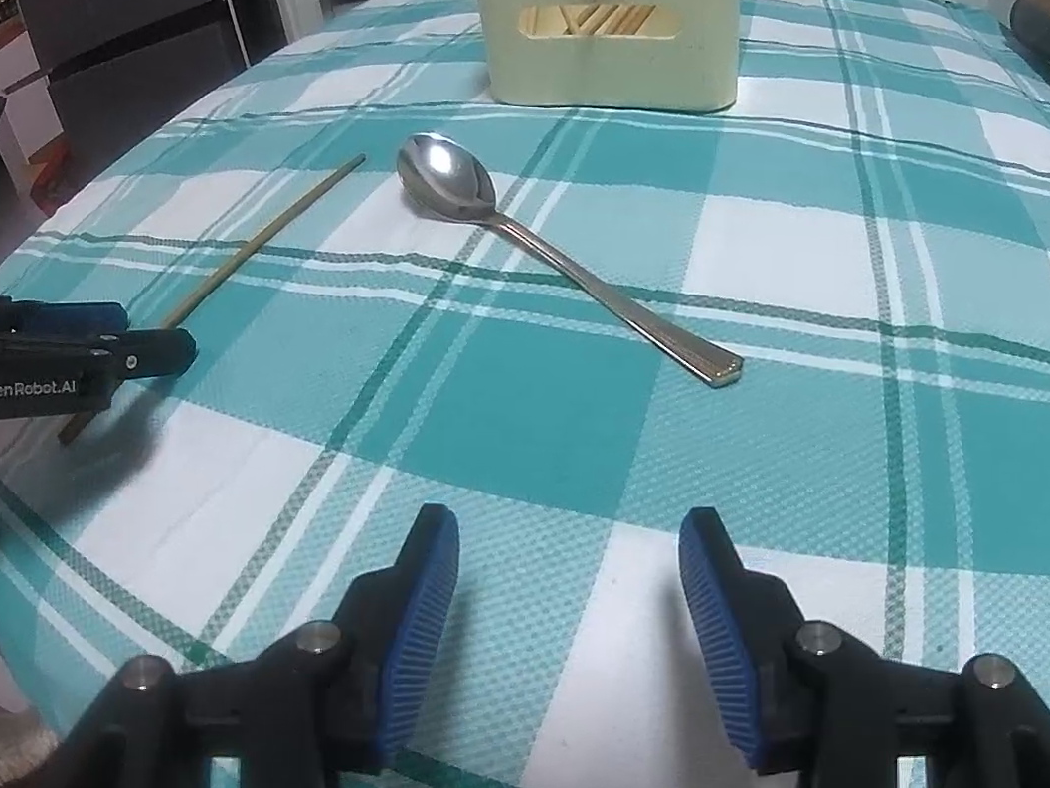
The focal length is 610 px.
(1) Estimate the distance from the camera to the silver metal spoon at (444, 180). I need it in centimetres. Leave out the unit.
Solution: 27
